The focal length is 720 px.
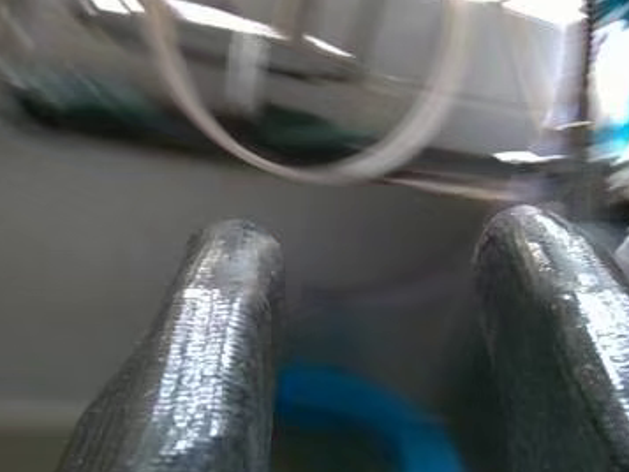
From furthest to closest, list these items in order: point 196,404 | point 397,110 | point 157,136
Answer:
point 397,110
point 157,136
point 196,404

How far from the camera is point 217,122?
1.459ft

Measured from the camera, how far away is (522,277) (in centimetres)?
8.4

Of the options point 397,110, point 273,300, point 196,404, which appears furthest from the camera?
point 397,110

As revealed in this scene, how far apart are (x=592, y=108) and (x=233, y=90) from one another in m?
0.211

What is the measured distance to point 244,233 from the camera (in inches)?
3.69

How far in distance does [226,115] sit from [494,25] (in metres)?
0.222

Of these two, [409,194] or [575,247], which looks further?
[409,194]

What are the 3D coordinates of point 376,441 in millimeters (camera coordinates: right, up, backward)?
(48, -158, -546)

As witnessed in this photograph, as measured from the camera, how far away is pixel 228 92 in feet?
1.453

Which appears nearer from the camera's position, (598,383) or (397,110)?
(598,383)

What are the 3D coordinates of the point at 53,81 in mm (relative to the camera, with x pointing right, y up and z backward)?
(-159, 94, -428)

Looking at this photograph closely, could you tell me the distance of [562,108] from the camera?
37.1 cm

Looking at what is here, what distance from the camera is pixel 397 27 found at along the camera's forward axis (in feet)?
1.625

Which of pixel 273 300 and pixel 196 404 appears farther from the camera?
pixel 273 300

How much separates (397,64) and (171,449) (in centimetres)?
47.3

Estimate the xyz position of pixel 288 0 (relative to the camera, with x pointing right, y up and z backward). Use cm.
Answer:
(-1.7, 15.5, -45.7)

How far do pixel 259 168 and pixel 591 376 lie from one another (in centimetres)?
41.5

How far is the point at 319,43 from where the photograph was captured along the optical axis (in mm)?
461

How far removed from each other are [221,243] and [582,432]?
4.7 centimetres

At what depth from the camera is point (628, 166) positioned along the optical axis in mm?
524

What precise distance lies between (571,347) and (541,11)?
517 millimetres

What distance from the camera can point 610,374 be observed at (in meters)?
0.063
